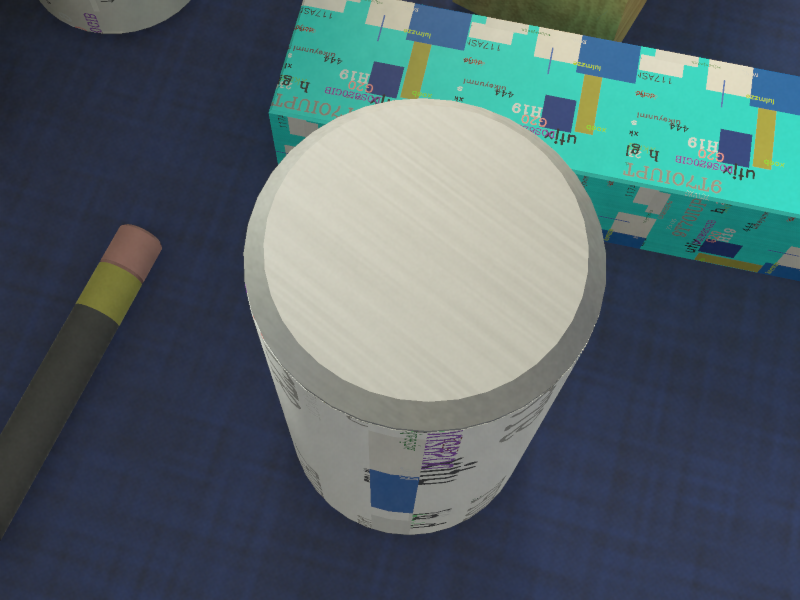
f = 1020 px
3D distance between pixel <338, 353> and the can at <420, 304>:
1.7cm.
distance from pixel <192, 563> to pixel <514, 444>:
11.4cm.
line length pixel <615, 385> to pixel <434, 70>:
10.6cm.
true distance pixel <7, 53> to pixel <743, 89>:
23.4cm.
